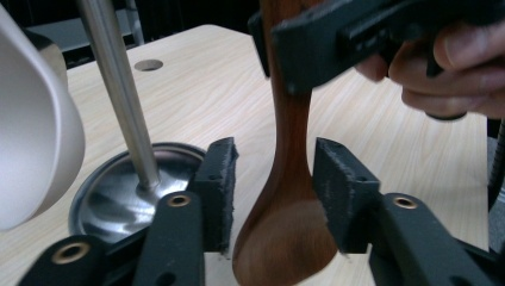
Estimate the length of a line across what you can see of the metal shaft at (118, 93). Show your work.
Physical size ~ 1.7 cm
Edges: (109, 96), (134, 89)
Apparent size = sqrt((134 - 109)**2 + (96 - 89)**2) = 26 px
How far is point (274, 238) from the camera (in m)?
0.135
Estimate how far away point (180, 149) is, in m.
0.298
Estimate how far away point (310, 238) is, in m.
0.135
